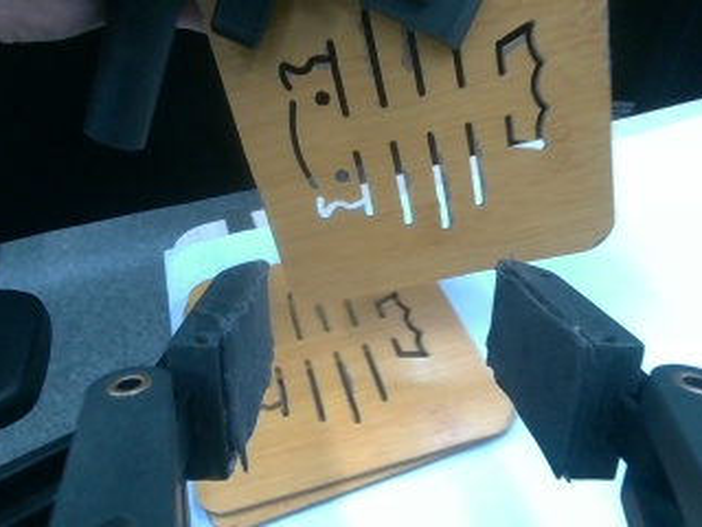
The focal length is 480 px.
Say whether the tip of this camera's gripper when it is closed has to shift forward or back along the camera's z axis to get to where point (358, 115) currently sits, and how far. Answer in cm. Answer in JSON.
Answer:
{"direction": "forward", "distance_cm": 7.5}

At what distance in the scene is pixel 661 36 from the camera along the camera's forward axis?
1.215 m

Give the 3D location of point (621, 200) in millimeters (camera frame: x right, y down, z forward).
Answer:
(188, -43, 335)

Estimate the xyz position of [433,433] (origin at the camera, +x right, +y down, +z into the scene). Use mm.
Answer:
(35, 74, 207)

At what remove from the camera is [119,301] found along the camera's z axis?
1.124m

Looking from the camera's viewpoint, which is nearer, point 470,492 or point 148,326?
point 470,492

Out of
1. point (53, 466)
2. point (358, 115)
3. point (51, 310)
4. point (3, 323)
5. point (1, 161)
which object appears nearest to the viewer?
point (53, 466)

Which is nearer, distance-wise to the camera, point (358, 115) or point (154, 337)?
point (358, 115)

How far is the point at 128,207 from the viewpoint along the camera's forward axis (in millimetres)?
1117

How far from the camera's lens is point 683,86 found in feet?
4.167

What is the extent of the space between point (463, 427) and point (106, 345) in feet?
3.308

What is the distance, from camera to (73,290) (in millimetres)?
1159

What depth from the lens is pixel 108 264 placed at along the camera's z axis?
122.5 cm

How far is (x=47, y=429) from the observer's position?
2.871 feet

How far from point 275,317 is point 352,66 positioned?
0.139m

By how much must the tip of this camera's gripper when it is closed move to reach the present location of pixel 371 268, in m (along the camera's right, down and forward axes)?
(0.003, -0.004, 0.101)

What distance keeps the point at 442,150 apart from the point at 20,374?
0.716 ft

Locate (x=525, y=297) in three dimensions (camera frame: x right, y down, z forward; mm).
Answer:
(35, 7, 97)

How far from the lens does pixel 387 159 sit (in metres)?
0.195

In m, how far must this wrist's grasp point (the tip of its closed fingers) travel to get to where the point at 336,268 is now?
0.103

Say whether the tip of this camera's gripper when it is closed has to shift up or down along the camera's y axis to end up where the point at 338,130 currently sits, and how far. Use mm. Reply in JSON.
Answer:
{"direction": "up", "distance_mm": 60}

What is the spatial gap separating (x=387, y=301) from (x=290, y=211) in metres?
0.088

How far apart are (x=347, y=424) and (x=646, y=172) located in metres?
0.299

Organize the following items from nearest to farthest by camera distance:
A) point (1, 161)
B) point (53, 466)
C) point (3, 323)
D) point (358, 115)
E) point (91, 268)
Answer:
1. point (53, 466)
2. point (358, 115)
3. point (3, 323)
4. point (1, 161)
5. point (91, 268)

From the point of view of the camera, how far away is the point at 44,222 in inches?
43.58

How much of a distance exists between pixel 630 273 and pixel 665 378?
0.789 ft
